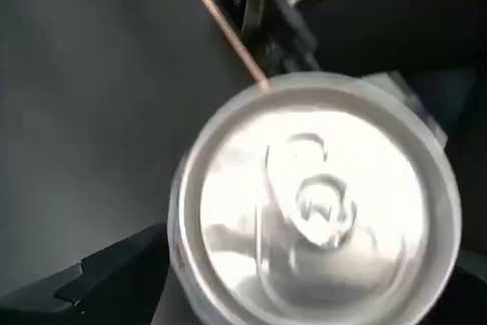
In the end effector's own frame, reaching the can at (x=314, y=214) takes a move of 0.00 meters right, 0.02 meters up and 0.03 meters back.
